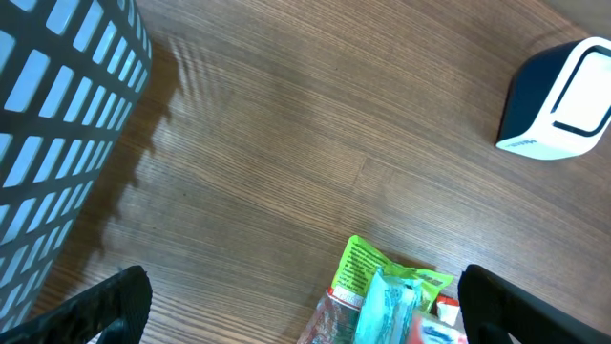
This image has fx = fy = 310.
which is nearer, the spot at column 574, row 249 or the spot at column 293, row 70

the spot at column 293, row 70

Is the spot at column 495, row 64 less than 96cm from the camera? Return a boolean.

true

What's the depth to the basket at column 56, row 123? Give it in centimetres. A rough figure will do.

approx. 18cm

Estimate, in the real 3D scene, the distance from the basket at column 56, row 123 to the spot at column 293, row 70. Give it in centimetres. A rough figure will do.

approx. 22cm

